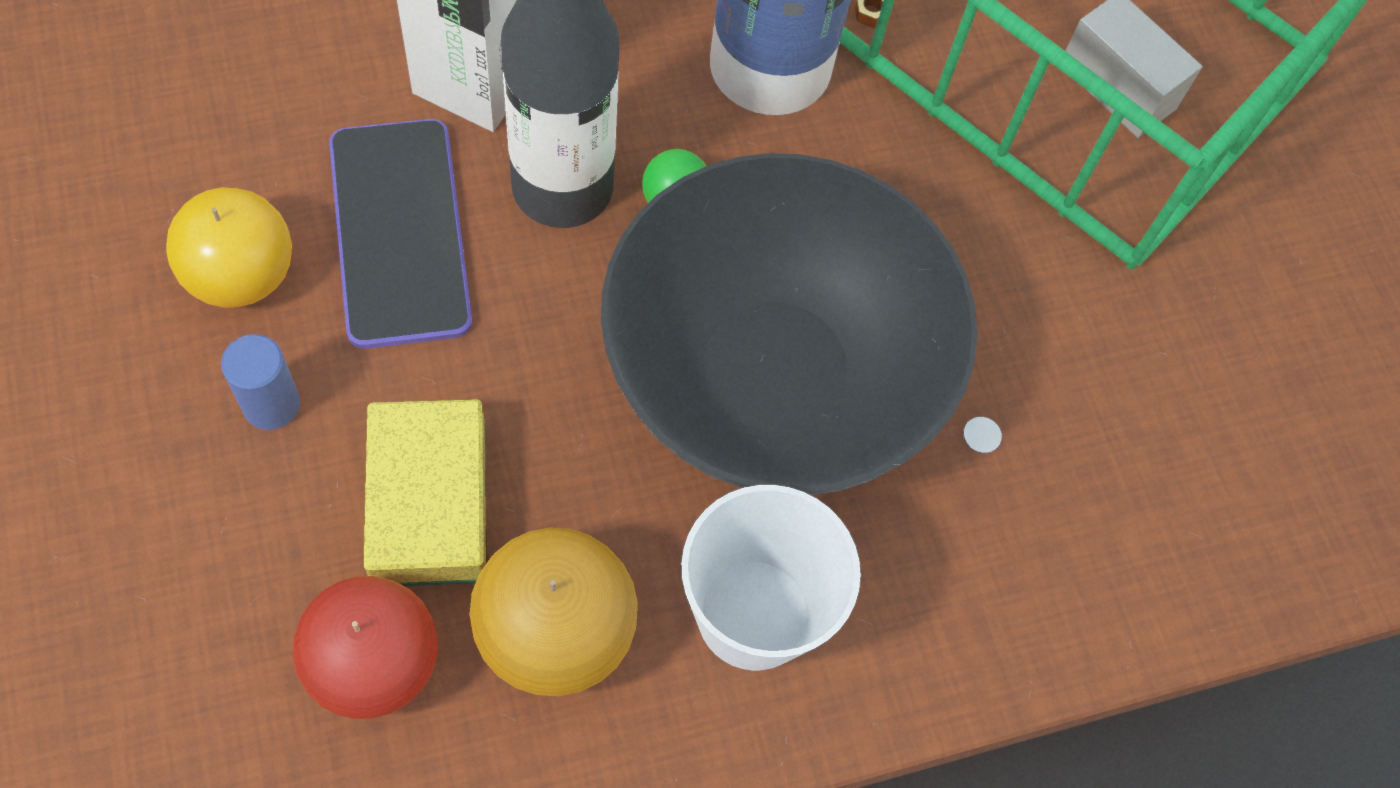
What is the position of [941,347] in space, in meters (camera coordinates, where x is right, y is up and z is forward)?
(0.131, 0.025, 0.833)

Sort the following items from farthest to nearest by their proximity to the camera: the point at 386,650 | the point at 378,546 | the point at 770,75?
the point at 770,75, the point at 378,546, the point at 386,650

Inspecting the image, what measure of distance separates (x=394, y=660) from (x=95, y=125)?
392mm

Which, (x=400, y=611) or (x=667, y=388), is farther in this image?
(x=667, y=388)

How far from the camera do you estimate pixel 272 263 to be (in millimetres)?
822

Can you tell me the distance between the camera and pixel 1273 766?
1.44m

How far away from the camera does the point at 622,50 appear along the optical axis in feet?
3.10

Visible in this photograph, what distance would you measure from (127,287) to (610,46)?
31.0cm

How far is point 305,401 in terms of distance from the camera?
0.83 m

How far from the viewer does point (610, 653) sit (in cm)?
73.5

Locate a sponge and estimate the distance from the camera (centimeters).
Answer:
[425,492], 78.5 centimeters

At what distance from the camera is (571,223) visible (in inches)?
34.95

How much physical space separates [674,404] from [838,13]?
0.789ft

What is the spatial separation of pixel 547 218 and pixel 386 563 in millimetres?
229

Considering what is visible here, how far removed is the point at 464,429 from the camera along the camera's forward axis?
800 millimetres

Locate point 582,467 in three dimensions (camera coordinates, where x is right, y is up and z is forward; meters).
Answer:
(-0.064, -0.040, 0.832)

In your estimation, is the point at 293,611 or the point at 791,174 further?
the point at 791,174

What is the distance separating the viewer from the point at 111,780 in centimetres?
74.7

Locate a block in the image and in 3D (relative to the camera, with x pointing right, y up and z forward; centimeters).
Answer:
(1134, 58), at (25.9, 20.0, 91.5)
